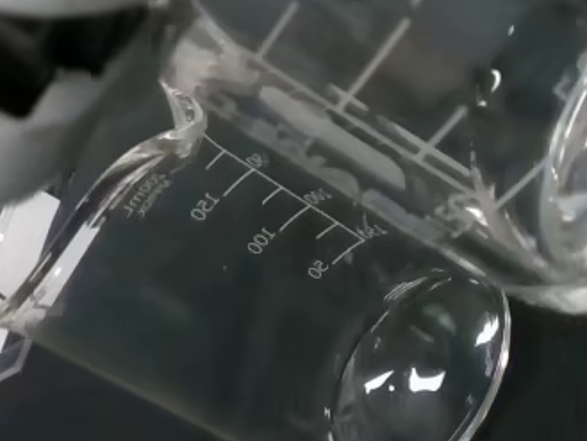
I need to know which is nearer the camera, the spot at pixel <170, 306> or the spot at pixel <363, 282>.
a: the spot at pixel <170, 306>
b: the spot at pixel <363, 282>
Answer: a
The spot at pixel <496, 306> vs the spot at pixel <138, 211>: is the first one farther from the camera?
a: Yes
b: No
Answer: a
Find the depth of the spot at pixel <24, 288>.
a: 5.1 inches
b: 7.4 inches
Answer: b
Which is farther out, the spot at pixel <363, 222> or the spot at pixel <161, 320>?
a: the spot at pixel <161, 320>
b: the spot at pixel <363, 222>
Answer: b
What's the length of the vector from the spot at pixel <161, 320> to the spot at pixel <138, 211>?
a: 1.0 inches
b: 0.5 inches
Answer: a
